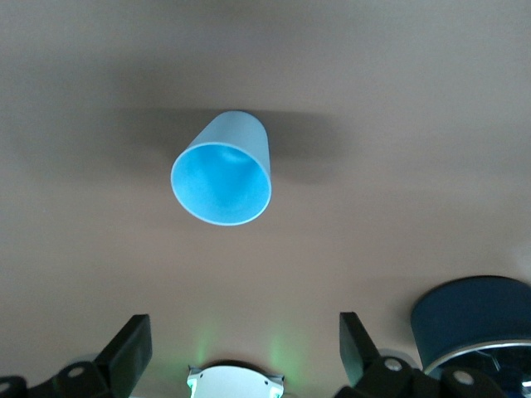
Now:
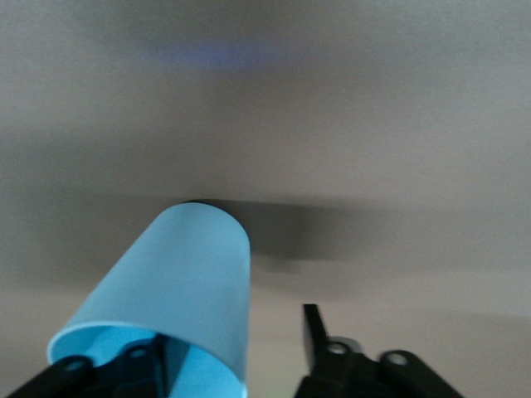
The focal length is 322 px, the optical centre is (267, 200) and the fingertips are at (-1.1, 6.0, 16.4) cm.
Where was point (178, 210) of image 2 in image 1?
[226, 114]
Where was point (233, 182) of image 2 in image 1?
[258, 96]
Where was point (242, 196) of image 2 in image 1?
[263, 107]
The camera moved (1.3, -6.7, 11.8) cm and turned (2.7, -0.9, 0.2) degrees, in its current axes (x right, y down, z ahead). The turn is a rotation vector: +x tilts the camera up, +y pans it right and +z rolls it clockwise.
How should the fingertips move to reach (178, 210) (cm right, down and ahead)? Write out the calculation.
In image 1: (226, 114)
Lens distortion: small
Corrected for the turn = (226, 114) rotated by (-2.7, 0.9, -0.2) degrees = (231, 130)
Shift in y = 130 - 210 = -80 px
Pixels from centre = 130 - 200 = -70 px
Depth = (focal length * move down - pixels from centre * move ahead) / shift = (322 * (-6.7) - (-70) * 11.8) / (-80) = (-2157.4 - (-826)) / (-80) = -1331.4 / (-80) = 16.6 cm
Right of the camera = (x - centre x) * depth / focal length = (178 - 267) * 16.6 / 322 = -4.6 cm
Down from the camera = (y - centre y) * depth / focal length = (210 - 200) * 16.6 / 322 = 0.5 cm
Offset = (right, down, depth) - fingertips = (-4.6, 0.5, 16.6) - (-1.1, 6.0, 16.4) = (-3.5, -5.5, 0.2) cm
Between the fingers? no
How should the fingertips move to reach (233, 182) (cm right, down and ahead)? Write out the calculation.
In image 1: (258, 96)
Lens distortion: small
Corrected for the turn = (258, 96) rotated by (-2.7, 0.9, -0.2) degrees = (263, 113)
Shift in y = 113 - 182 = -69 px
Pixels from centre = 113 - 200 = -87 px
Depth = (focal length * move down - pixels from centre * move ahead) / shift = (322 * (-6.7) - (-87) * 11.8) / (-69) = (-2157.4 - (-1026.6)) / (-69) = -1130.8 / (-69) = 16.4 cm
Right of the camera = (x - centre x) * depth / focal length = (233 - 267) * 16.4 / 322 = -1.7 cm
Down from the camera = (y - centre y) * depth / focal length = (182 - 200) * 16.4 / 322 = -0.9 cm
Offset = (right, down, depth) - fingertips = (-1.7, -0.9, 16.4) - (-1.1, 6.0, 16.4) = (-0.6, -6.9, 0.0) cm
Between the fingers? no
